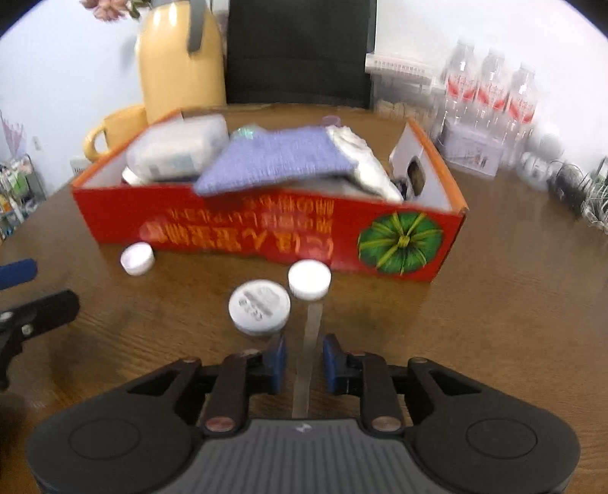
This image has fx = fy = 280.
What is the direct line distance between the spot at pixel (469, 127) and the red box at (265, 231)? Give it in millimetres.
They're about 410 mm apart.

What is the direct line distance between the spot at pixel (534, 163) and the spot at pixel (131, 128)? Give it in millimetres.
They're about 748 mm apart.

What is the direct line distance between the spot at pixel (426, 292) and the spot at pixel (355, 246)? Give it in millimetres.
They're about 69 mm apart.

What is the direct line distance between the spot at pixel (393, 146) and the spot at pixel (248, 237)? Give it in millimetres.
They're about 251 mm apart.

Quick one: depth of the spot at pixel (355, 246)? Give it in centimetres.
Its depth is about 19.3 cm.

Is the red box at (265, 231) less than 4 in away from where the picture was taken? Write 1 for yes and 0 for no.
0

